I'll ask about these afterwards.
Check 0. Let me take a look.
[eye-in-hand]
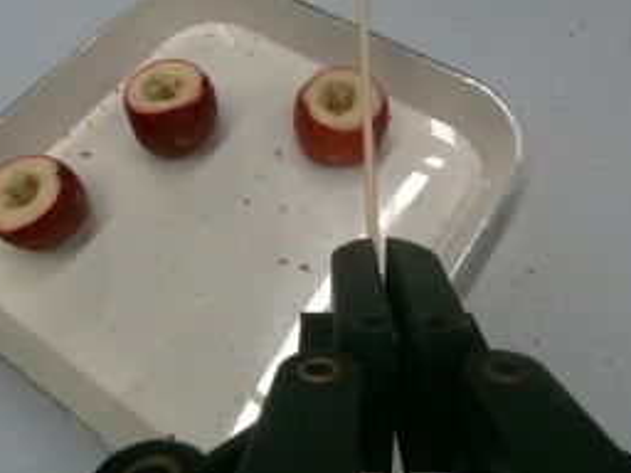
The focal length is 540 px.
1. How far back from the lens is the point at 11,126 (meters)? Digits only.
0.179
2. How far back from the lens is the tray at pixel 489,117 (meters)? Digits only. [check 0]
0.174
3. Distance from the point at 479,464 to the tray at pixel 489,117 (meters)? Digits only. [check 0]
0.132
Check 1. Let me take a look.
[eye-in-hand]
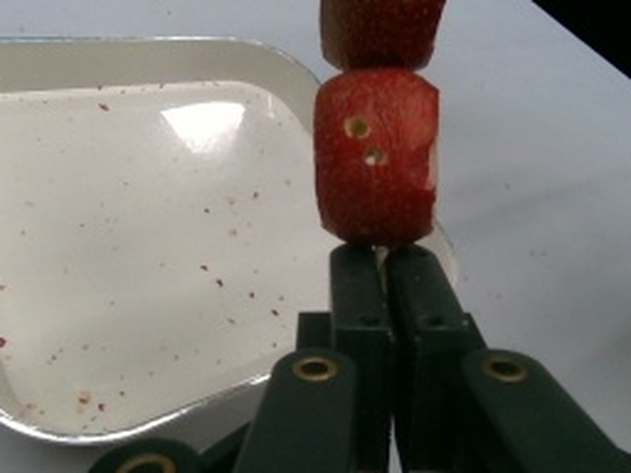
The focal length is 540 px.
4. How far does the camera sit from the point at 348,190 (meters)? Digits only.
0.089
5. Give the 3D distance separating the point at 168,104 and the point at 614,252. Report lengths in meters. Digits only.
0.217
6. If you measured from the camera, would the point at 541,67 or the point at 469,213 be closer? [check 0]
point at 469,213
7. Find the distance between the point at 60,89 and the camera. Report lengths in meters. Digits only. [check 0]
0.187
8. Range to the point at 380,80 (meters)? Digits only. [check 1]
0.089
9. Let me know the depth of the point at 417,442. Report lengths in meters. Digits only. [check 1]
0.076
